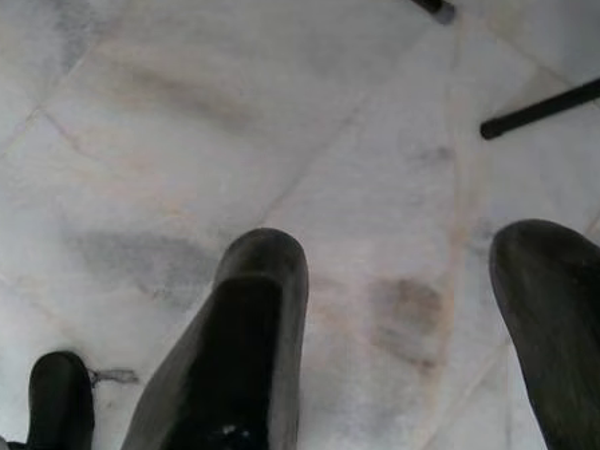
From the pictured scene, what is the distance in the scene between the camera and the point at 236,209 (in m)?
0.675

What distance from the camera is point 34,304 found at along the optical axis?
66.9 centimetres

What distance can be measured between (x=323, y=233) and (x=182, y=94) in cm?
25.4

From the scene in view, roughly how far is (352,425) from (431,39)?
1.620 ft

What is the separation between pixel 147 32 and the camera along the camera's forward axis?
714 mm

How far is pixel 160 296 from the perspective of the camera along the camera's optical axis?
0.661 m

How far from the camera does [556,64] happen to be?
2.242ft

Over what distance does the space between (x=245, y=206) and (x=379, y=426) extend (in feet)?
1.018

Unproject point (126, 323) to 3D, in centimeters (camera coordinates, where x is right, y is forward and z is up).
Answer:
(-20.8, 65.8, -11.9)

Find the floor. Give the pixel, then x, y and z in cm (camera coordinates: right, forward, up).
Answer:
(339, 118), at (5.1, 68.6, 13.5)

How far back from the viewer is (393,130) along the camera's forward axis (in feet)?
2.234

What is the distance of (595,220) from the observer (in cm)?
65.6

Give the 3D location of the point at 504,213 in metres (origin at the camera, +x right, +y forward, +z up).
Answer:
(0.254, 0.660, 0.014)

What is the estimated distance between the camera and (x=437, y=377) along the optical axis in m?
0.637

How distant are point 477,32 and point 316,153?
264 mm
